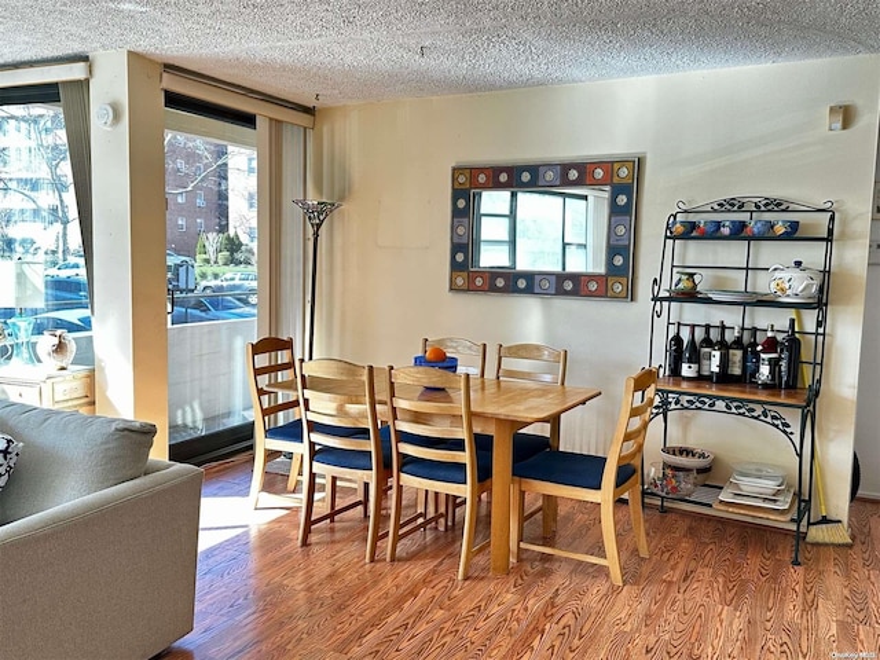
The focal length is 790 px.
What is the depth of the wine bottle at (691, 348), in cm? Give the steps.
Opposite edges: (690, 325), (689, 379)
Physical size ≈ 27.9 cm
Size in pixels = √((690 - 689)² + (379 - 325)²) = 54 px
Depth = focal length · physical size / size in pixels = 790 · 27.9 / 54 = 408.2 cm
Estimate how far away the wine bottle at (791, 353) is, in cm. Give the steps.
Opposite edges: (791, 318), (788, 388)
Physical size ≈ 34.7 cm
Size in pixels = √((791 - 788)² + (388 - 318)²) = 70 px
Depth = focal length · physical size / size in pixels = 790 · 34.7 / 70 = 391.6 cm
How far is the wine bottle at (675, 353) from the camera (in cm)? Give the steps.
Opposite edges: (677, 322), (672, 377)
Physical size ≈ 28.7 cm
Size in pixels = √((677 - 672)² + (377 - 322)²) = 55 px
Depth = focal length · physical size / size in pixels = 790 · 28.7 / 55 = 412.2 cm
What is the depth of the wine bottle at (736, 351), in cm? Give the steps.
Opposite edges: (737, 326), (735, 382)
Physical size ≈ 28.6 cm
Size in pixels = √((737 - 735)² + (382 - 326)²) = 56 px
Depth = focal length · physical size / size in pixels = 790 · 28.6 / 56 = 403.5 cm
